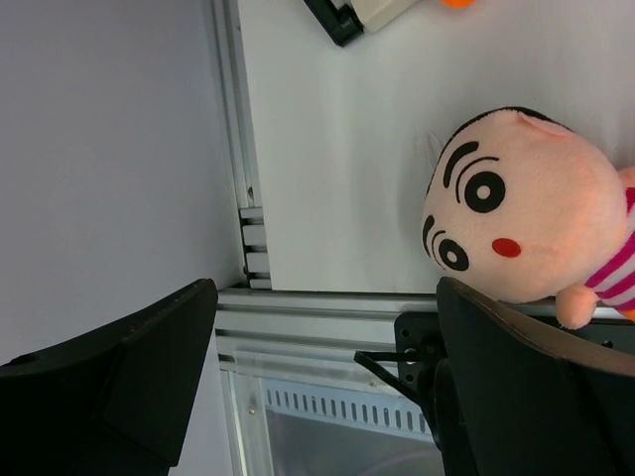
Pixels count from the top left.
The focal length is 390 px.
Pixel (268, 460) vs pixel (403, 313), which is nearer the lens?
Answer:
pixel (403, 313)
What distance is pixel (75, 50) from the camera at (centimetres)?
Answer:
30.9
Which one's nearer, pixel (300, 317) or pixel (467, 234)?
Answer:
pixel (467, 234)
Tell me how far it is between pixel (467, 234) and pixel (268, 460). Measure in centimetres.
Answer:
35.8
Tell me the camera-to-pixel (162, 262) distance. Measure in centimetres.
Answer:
37.7
